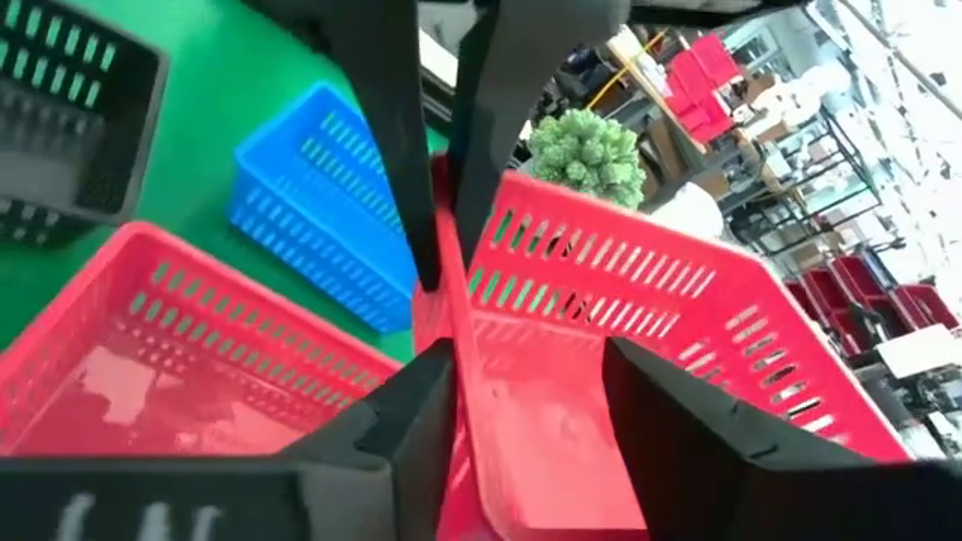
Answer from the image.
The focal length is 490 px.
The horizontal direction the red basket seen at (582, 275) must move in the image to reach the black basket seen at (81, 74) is left.
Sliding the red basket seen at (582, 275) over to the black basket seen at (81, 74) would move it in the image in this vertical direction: up.
